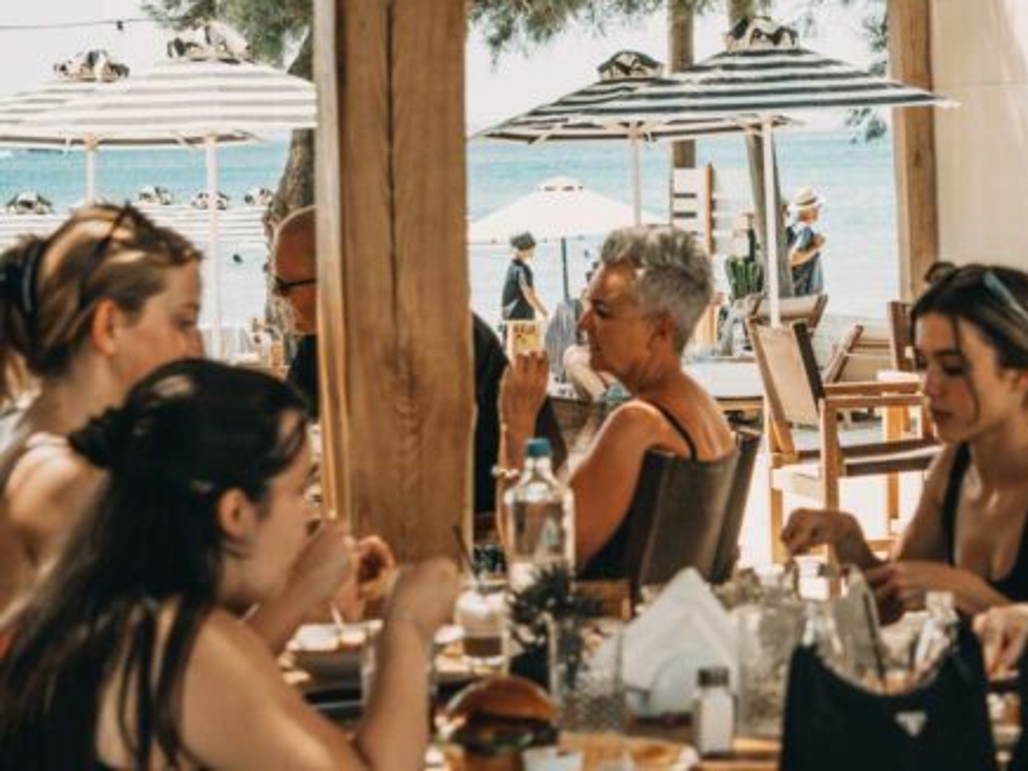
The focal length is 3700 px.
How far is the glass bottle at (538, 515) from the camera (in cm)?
544.9
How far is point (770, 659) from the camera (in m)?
4.568
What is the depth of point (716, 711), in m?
4.357
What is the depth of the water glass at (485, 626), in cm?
524.8
